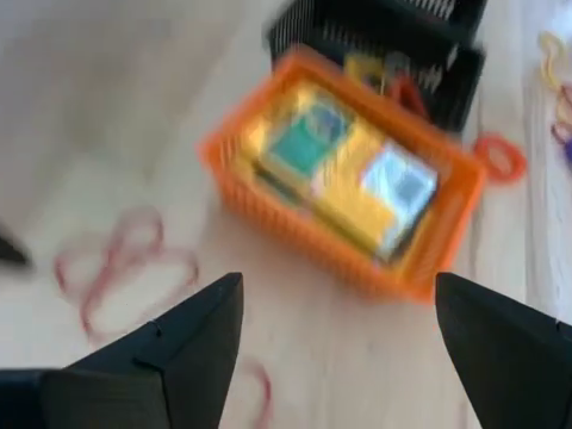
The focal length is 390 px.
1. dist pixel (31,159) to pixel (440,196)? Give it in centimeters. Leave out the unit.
27.1
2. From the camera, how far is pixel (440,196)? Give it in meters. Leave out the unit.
0.255
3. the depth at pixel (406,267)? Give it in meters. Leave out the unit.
0.228
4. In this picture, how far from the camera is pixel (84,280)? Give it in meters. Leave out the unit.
0.230
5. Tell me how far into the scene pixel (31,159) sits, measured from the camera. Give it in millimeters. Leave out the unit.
258
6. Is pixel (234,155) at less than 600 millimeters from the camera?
yes
